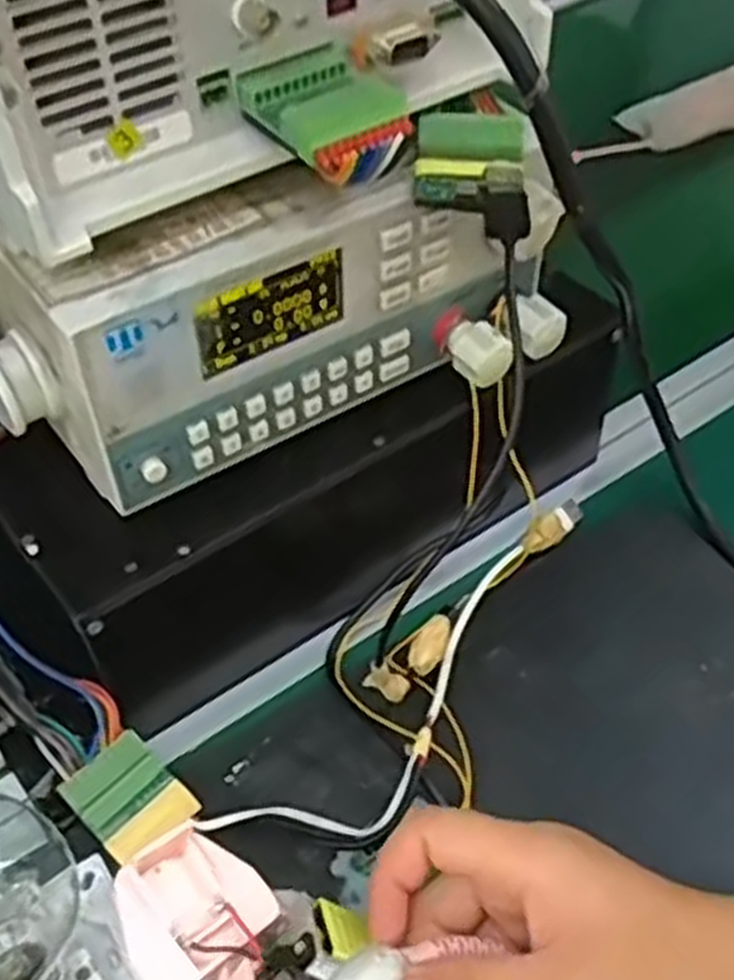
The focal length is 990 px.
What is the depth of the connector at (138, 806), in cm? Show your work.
Endpoints: (102, 751), (172, 836)
Actual size ≈ 4.8 cm
Size in the image = sqrt((172 - 102)^2 + (836 - 751)^2) = 110 px
Depth = focal length * actual size / size in the image = 990 * 4.8 / 110 = 43.2 cm
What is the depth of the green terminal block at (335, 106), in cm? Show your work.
Endpoints: (246, 71), (381, 177)
Actual size ≈ 5.9 cm
Size in the image = sqrt((381 - 246)^2 + (177 - 71)^2) = 172 px
Depth = focal length * actual size / size in the image = 990 * 5.9 / 172 = 34.0 cm
